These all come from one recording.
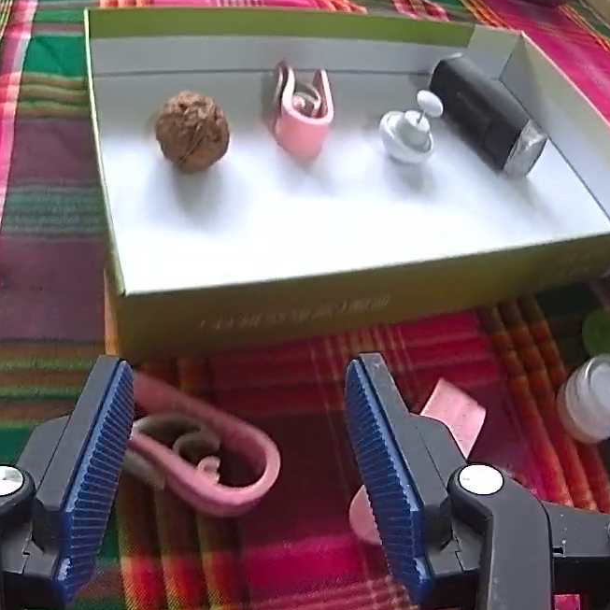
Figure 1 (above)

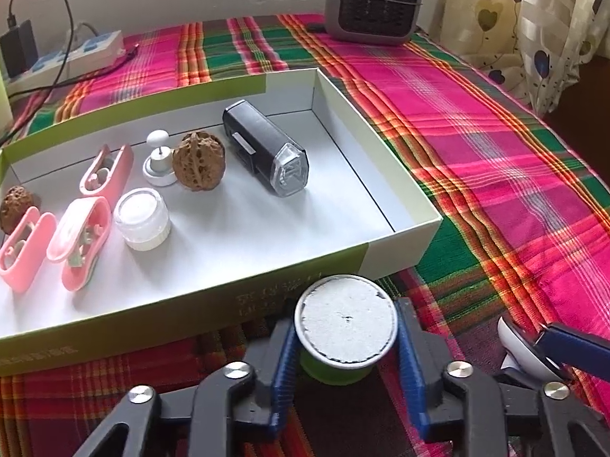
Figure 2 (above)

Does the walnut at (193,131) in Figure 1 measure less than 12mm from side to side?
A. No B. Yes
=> A
